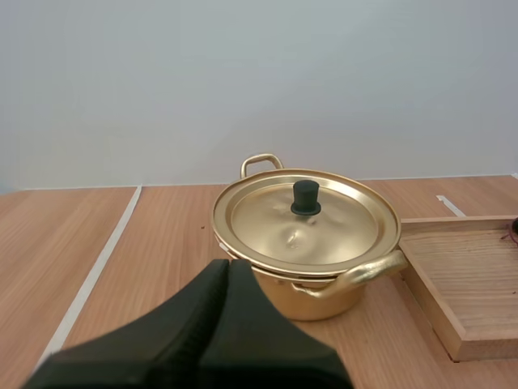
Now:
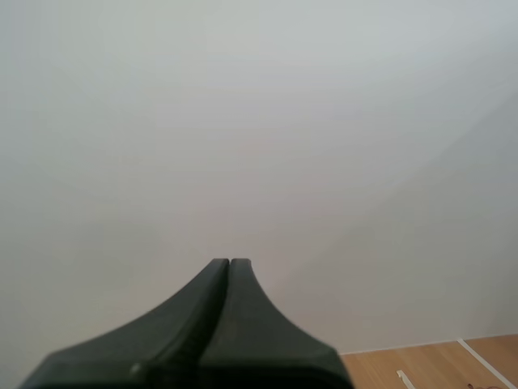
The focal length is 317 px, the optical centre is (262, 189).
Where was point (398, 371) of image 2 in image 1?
[438, 196]
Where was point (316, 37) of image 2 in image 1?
out of view
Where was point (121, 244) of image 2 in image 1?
out of view
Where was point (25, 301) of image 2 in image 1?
out of view
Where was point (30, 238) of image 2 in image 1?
out of view
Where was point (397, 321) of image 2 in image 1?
[444, 143]
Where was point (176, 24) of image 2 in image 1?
out of view
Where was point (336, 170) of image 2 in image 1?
out of view
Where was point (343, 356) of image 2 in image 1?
[370, 181]
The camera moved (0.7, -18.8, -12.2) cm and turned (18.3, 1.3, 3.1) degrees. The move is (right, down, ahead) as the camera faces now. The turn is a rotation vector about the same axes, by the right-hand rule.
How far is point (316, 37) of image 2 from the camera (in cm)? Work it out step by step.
In image 1: out of view, so can't triangulate
Depth by eye: about 47.6 cm
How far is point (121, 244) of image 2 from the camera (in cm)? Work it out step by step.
In image 1: out of view, so can't triangulate
Depth by eye: about 53.2 cm
